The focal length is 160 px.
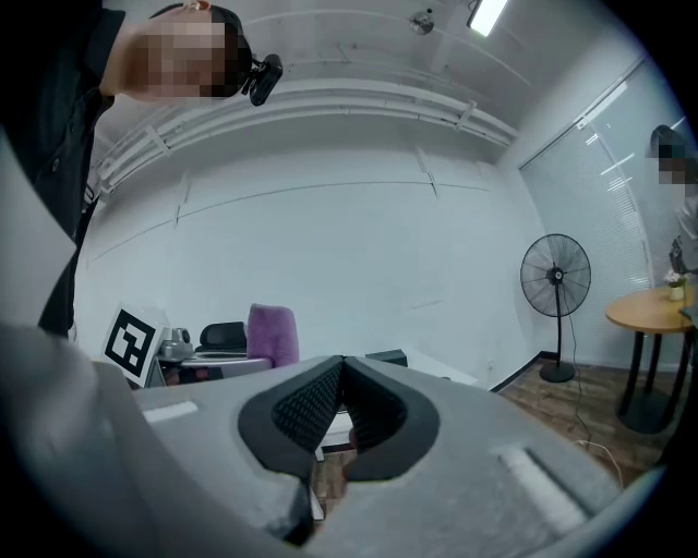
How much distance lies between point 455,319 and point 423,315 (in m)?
0.31

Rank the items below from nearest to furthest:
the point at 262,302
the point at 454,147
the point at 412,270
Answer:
the point at 262,302
the point at 412,270
the point at 454,147

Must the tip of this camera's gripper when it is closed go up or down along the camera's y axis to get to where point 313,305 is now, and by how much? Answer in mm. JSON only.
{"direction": "down", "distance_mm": 149}

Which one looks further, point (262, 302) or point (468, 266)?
point (468, 266)

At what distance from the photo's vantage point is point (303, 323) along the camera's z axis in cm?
108.1

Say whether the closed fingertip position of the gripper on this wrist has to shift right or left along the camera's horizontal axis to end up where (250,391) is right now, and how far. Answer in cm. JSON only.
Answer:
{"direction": "left", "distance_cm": 3.5}

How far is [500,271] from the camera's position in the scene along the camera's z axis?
1290 millimetres

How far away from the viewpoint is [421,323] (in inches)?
45.31

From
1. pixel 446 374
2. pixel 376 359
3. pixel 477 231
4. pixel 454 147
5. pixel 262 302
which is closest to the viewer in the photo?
pixel 446 374

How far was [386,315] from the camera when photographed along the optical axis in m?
1.14

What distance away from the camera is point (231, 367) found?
131 mm

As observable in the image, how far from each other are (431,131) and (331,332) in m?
2.54

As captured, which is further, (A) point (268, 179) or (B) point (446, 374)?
(A) point (268, 179)

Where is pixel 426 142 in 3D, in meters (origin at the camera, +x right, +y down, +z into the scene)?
(0.937, -1.552, 1.484)

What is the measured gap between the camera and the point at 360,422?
0.08 metres

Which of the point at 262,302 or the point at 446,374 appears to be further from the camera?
the point at 262,302

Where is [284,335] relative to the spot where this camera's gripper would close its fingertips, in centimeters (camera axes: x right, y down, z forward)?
(-6.7, 1.8, 7.8)

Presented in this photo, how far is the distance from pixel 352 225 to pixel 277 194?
665mm

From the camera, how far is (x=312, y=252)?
1.16 m

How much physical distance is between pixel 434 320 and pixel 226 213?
188.9 centimetres

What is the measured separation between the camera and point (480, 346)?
3.782 ft

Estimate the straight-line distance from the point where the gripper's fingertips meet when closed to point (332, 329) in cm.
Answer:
103.7

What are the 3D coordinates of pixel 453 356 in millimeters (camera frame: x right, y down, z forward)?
(869, 656, 1124)

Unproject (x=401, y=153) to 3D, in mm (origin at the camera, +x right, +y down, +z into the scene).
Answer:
(570, -1256, 1406)

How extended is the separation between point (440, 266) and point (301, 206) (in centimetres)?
120.3

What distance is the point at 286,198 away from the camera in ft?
3.95

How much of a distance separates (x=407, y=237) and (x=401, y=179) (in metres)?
0.58
